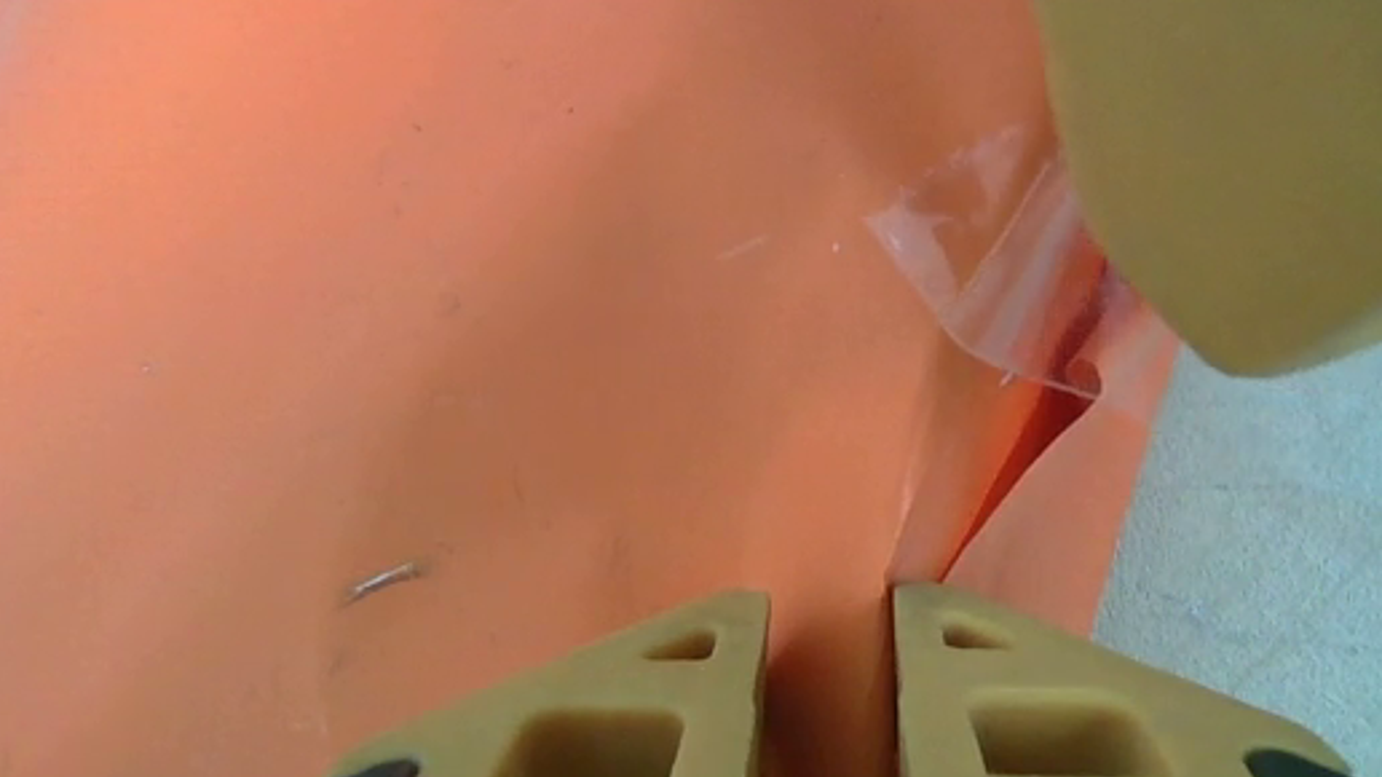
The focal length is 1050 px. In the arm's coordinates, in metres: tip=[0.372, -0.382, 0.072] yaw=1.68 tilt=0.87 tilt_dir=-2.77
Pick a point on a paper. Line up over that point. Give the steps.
Paper: at (456, 234)
Where the gripper would land: (828, 634)
Offset right in the image: about -0.054 m
Offset up in the image: about 0.049 m
Image right, in the arm's axes = (cos(yaw), sin(yaw)) = (cos(1.68), sin(1.68)) = (-0.109, 0.994)
Image up, in the arm's axes = (-sin(yaw), cos(yaw)) = (-0.994, -0.109)
Move = offset right * image right + offset up * image up = -0.054 * (-0.109, 0.994) + 0.049 * (-0.994, -0.109) = (-0.043, -0.059) m
Target = tip + move = (0.372, -0.382) + (-0.043, -0.059) = (0.329, -0.441) m
Length of the move = sqrt((-0.043)^2 + (-0.059)^2) = 0.073 m
Lined up before moving (within 0.02 m)? 0.073 >= 0.02, so no
